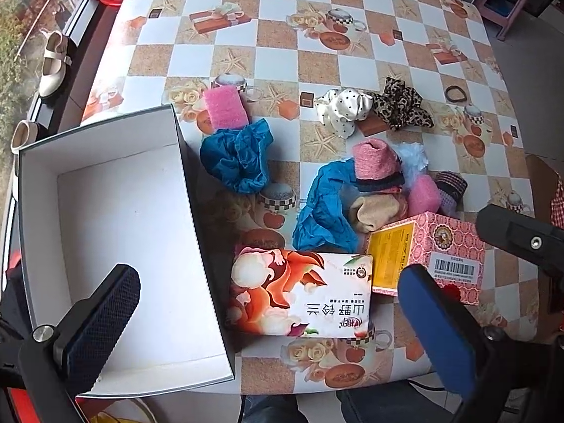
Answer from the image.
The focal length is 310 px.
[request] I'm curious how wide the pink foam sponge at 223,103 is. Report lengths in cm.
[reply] Somewhere near 4.5 centimeters.
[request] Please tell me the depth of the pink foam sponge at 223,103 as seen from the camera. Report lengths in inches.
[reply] Approximately 15.5 inches.
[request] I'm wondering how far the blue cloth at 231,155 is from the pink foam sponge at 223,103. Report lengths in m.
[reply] Looks like 0.083 meters.
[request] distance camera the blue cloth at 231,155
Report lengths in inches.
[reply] Estimated at 13.9 inches.
